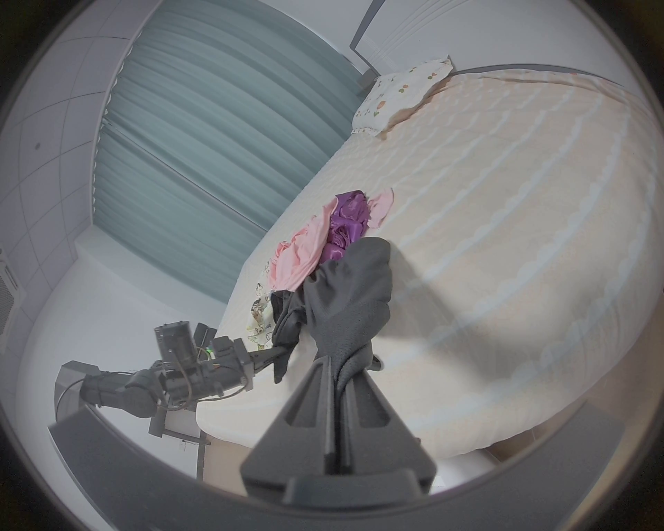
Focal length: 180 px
### how far is point (191, 280) from point (206, 324) in real life
(in millimetres)
687

### Between point (444, 125) and point (474, 249), how far is it, in millimetres?
378

### Tell me which of point (191, 280) and point (259, 219) is more distant from the lens.
point (191, 280)

### Tell me how far into the scene point (444, 125) sits, measured from the camera. (in millimetres)
329

### Which of point (233, 310) and point (474, 249) is the camera farther from?
point (233, 310)

### dist point (369, 167) to point (259, 219), in millimetres?
1542

### Depth to point (206, 324), please. (in millimetres)
2252

### what is distance of point (369, 167) to the camera
(in millimetres)
531

